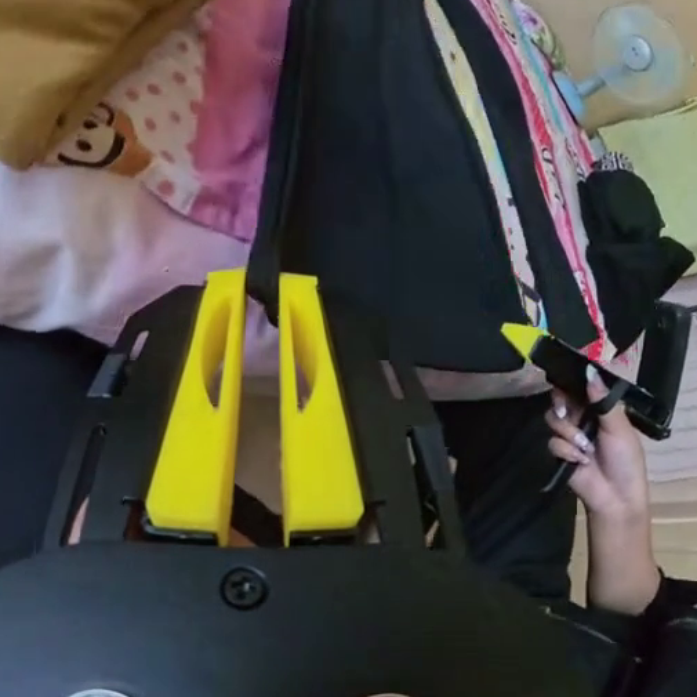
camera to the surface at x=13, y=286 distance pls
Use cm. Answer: 15.4 cm
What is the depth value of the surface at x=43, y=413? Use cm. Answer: 20.3 cm
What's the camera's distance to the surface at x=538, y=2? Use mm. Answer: 1369 mm
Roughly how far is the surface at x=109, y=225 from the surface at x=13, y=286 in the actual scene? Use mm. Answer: 65 mm
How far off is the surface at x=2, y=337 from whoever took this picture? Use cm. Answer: 18.7 cm
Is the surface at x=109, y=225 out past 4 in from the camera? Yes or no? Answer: Yes
